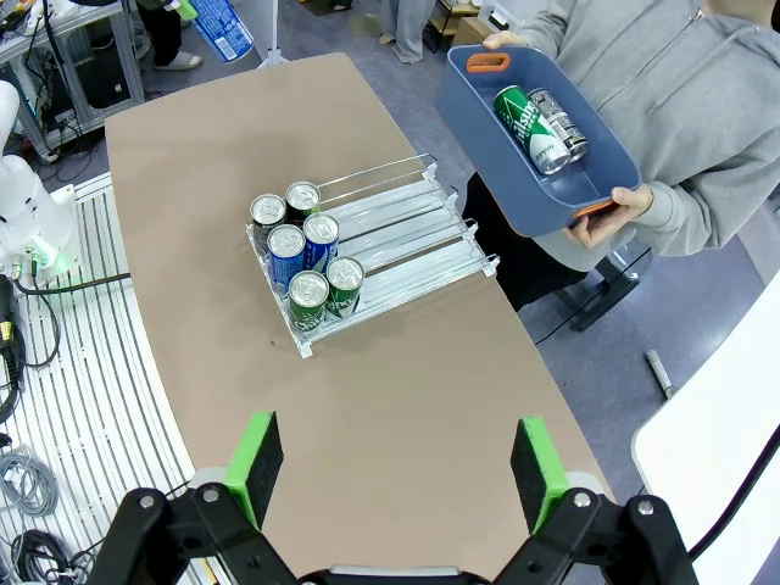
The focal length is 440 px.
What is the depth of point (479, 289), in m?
0.771
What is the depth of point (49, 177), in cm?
158.7
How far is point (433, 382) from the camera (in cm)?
69.1
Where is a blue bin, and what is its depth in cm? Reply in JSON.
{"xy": [540, 204], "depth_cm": 49.3}
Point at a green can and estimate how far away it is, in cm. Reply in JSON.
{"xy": [307, 285], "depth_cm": 56.2}
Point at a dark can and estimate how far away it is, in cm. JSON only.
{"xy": [573, 137], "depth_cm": 56.0}
